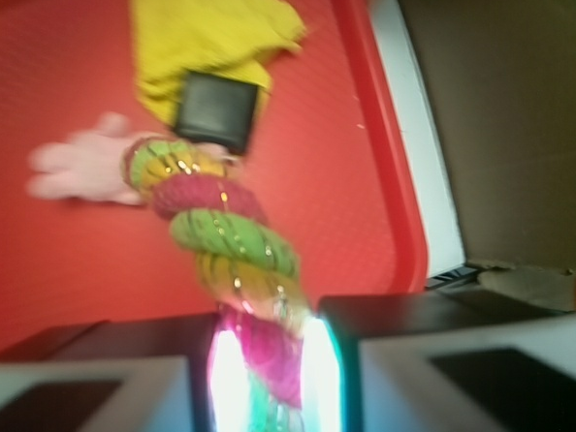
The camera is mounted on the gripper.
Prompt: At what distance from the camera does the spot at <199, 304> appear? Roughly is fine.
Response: 21 centimeters

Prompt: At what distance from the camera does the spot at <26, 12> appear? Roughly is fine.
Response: 18 centimeters

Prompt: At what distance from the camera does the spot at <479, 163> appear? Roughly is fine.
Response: 23 centimeters

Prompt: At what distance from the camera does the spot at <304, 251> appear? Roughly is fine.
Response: 22 centimeters

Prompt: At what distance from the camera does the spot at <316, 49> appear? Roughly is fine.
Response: 22 centimeters

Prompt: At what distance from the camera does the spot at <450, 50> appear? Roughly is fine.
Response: 23 centimeters

